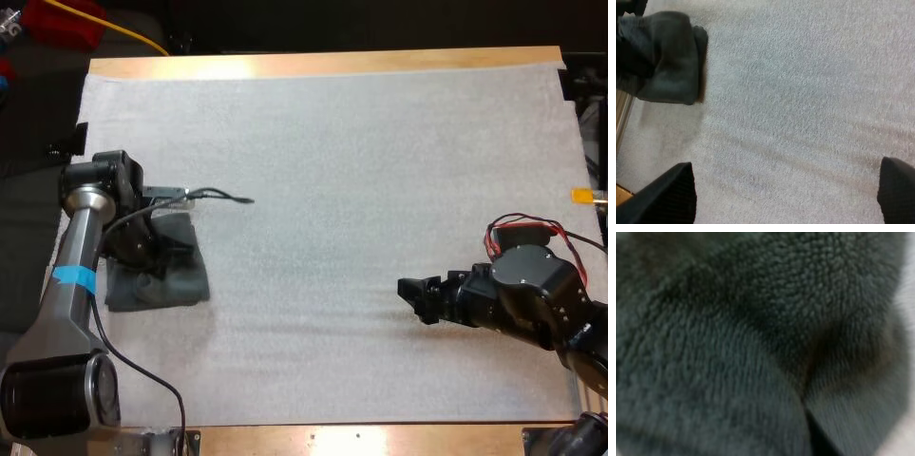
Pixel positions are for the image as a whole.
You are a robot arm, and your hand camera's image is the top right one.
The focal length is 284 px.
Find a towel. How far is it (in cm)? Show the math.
Position in the image: (669, 65)
Edge pixels: (660, 102), (663, 11)
Size in the image = √((663 - 660)² + (102 - 11)²) = 91 px
Real size ≈ 15.7 cm
Depth = focal length · real size / size in the image = 284 · 15.7 / 91 = 49.0 cm
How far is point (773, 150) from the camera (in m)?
0.411
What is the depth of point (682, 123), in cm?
52.3
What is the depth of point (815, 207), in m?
0.361
